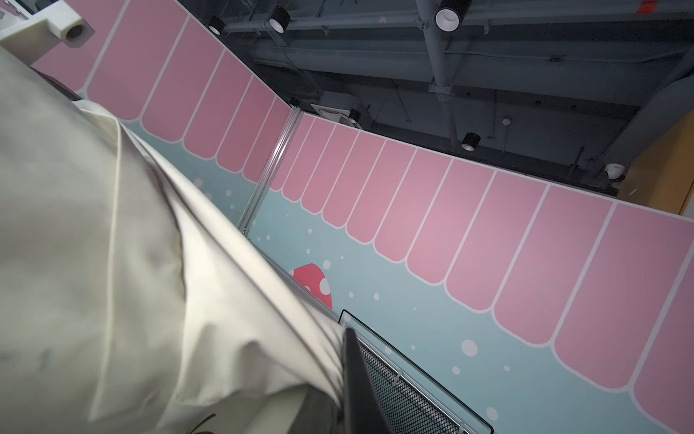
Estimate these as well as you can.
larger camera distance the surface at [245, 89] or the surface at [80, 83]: the surface at [245, 89]
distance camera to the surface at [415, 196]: 68 centimetres
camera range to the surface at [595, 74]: 166 centimetres
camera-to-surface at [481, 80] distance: 216 centimetres
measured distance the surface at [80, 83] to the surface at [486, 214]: 96 centimetres
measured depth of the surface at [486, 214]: 59 centimetres
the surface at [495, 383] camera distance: 50 centimetres
